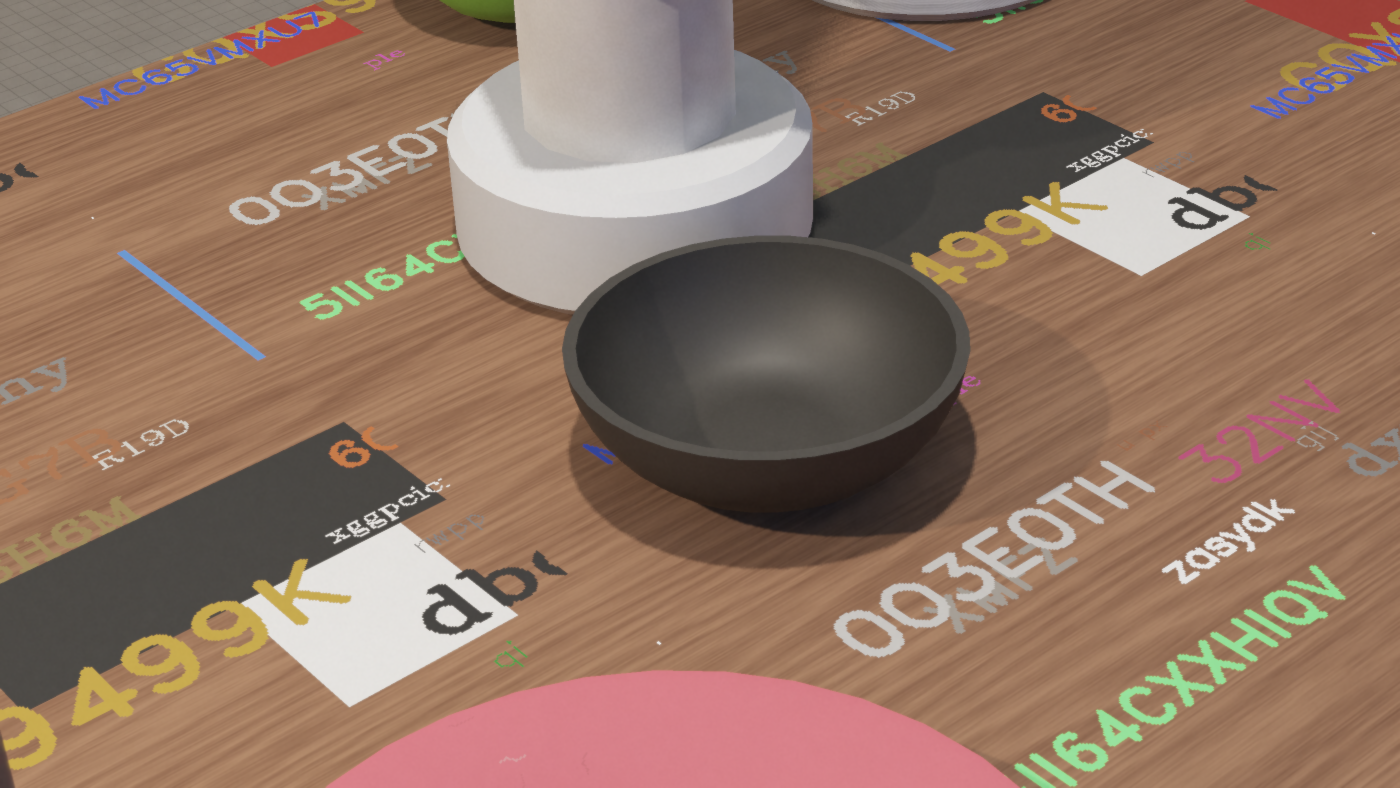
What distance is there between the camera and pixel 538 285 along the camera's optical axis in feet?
1.95

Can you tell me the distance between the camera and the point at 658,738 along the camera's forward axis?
1.497ft

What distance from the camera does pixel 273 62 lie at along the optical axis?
720mm

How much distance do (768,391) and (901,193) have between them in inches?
4.05

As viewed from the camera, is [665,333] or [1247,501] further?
[665,333]

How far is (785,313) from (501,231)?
7.4 cm

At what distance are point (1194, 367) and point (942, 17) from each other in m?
0.19

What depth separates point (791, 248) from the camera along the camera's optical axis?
568 mm

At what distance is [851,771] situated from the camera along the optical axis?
1.467 ft

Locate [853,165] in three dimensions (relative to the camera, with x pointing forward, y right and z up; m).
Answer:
(0.658, 0.041, 0.061)

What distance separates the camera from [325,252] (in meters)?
0.63

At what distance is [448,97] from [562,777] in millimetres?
295

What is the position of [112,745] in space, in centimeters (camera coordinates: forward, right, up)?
(47.8, -11.4, -6.8)

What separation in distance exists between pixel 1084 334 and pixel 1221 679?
125mm

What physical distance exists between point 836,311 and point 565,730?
0.490ft

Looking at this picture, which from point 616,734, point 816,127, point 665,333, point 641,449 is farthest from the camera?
point 816,127

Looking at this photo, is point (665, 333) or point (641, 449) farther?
point (665, 333)

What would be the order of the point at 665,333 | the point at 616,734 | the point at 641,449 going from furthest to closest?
the point at 665,333
the point at 641,449
the point at 616,734

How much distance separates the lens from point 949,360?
0.54 m

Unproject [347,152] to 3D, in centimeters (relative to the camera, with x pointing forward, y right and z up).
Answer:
(67.3, -9.7, 6.6)

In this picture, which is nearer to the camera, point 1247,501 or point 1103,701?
point 1103,701

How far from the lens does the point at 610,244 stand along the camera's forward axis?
582mm

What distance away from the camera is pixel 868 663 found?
19.33 inches
